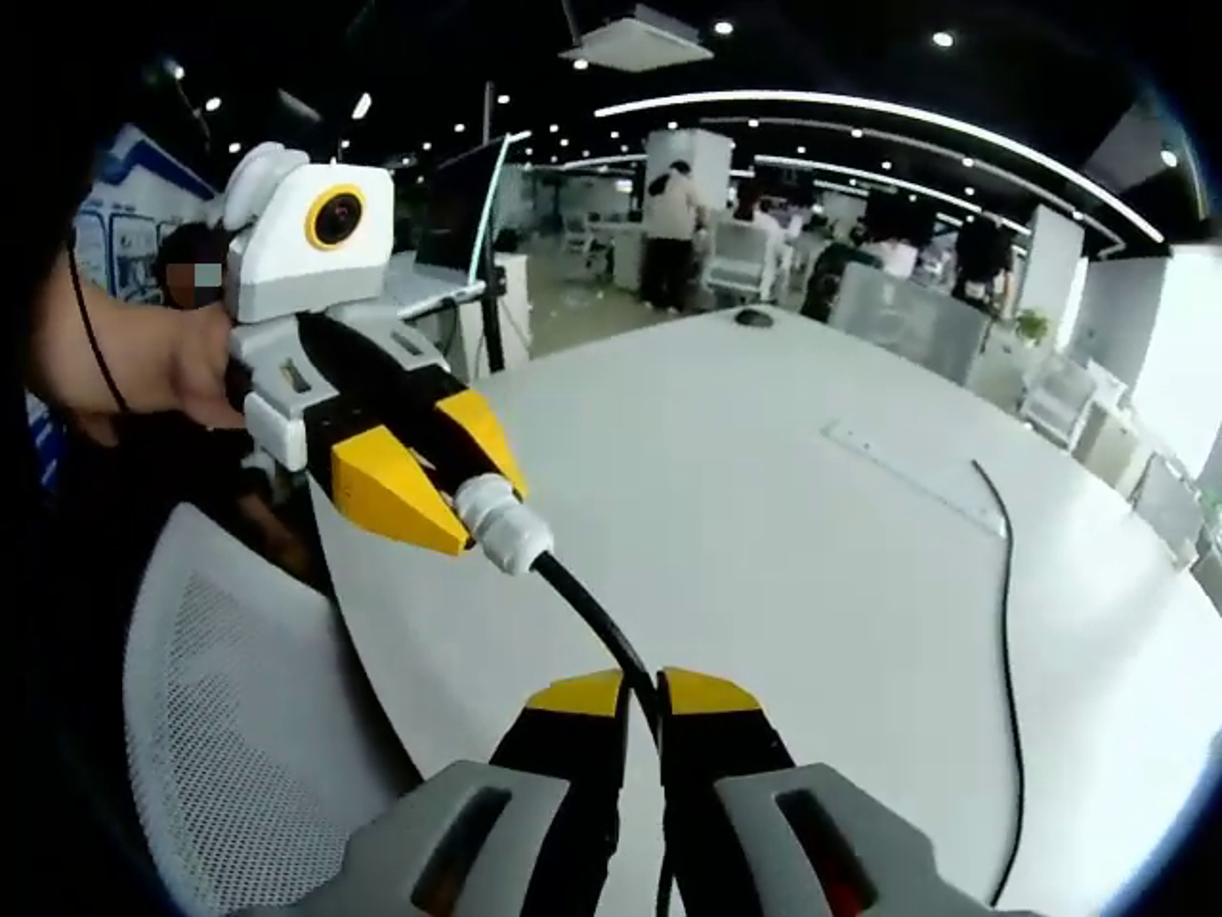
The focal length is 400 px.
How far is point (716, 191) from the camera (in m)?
4.171
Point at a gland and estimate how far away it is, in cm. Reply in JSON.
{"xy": [501, 526], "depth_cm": 10.8}
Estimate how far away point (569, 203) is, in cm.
450.5
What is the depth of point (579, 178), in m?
4.384
